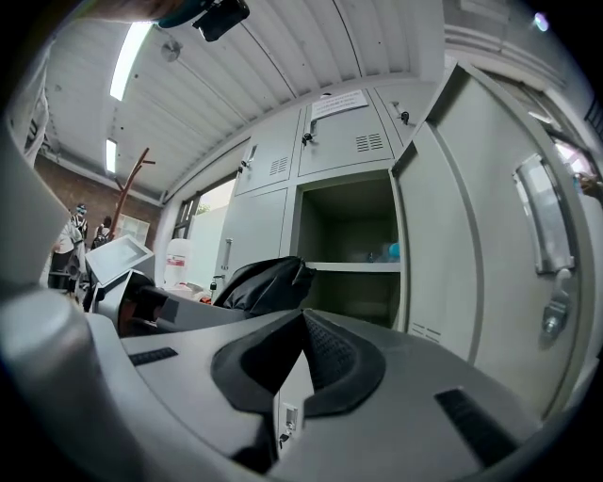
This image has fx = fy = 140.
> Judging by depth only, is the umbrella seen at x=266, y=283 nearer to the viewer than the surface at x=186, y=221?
Yep.
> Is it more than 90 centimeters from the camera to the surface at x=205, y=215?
Yep.
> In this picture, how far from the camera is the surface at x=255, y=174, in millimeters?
Around 502 millimeters.
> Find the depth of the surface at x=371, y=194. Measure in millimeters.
Around 434 millimeters.
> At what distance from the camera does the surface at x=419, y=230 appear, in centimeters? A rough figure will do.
Around 21 centimeters.
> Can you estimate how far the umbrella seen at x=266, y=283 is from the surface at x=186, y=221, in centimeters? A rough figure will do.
Around 368 centimeters.
